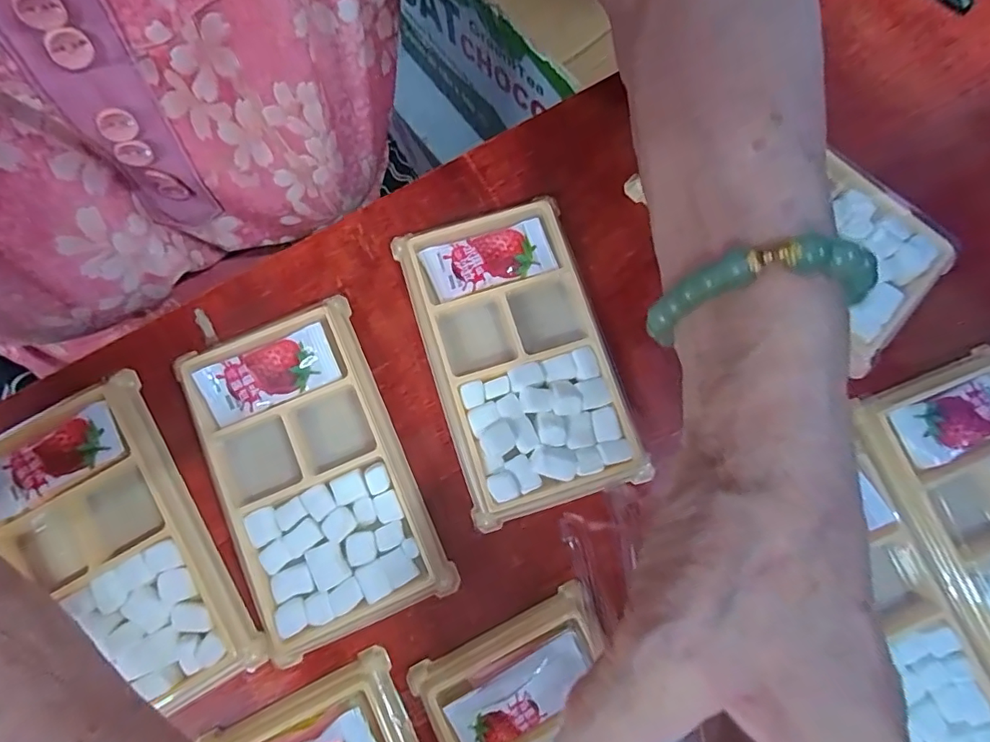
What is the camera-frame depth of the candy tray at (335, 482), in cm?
22.1
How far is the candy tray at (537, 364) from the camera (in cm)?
23.3
